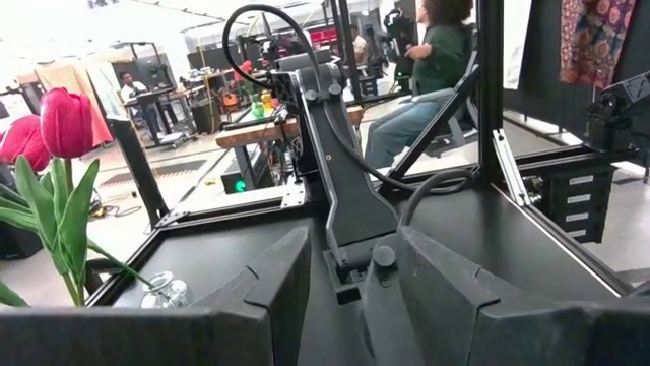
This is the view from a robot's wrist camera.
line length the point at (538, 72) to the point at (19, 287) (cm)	455.9
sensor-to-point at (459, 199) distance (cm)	63.4
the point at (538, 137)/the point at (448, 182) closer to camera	point at (448, 182)
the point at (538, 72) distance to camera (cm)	297.9
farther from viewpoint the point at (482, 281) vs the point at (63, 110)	point at (63, 110)
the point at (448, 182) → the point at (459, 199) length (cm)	6.4
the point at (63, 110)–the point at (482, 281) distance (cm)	25.9
